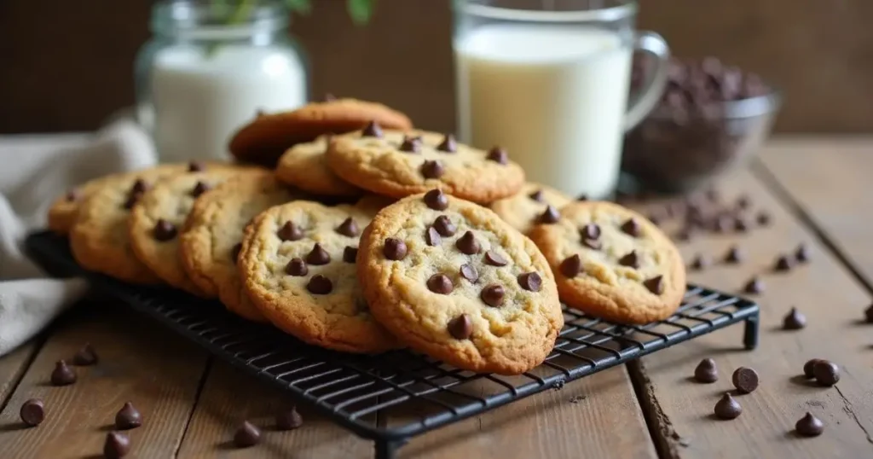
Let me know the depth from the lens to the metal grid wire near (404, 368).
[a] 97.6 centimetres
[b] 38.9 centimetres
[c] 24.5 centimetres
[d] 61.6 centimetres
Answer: d
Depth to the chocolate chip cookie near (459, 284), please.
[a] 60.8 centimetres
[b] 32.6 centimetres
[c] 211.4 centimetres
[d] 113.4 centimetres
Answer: a
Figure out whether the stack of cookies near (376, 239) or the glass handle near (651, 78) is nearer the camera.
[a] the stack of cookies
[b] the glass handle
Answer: a
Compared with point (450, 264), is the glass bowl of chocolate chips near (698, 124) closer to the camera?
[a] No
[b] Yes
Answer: a
